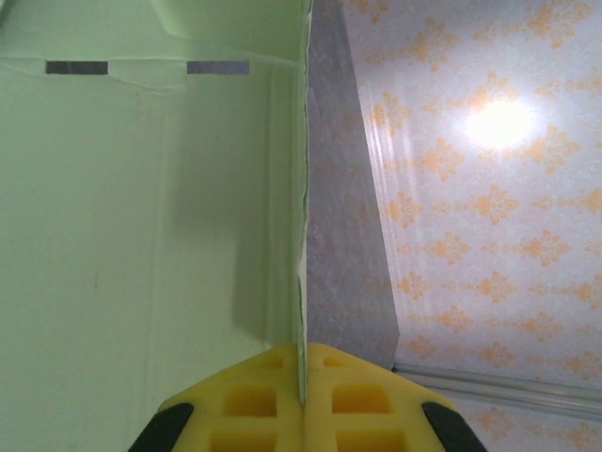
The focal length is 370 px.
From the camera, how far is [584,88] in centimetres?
39.7

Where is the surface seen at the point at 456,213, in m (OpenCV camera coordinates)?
(0.216, -0.014, 0.522)

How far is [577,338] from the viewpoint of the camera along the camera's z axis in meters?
0.546

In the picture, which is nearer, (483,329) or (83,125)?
(83,125)

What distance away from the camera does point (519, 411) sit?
0.593m

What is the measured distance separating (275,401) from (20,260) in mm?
110

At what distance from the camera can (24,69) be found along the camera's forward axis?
0.133m

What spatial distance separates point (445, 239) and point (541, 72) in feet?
0.808

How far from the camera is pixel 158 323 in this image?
0.148 metres

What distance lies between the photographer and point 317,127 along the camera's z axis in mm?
362

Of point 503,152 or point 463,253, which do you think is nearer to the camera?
point 503,152

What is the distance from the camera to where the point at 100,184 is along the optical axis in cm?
14.5

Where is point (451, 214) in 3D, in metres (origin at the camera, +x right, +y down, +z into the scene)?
(0.210, -0.013, 0.526)

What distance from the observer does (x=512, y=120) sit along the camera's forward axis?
43.8 cm

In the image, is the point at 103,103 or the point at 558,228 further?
the point at 558,228

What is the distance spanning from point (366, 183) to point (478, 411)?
0.438 meters

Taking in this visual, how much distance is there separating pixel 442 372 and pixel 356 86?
526 millimetres
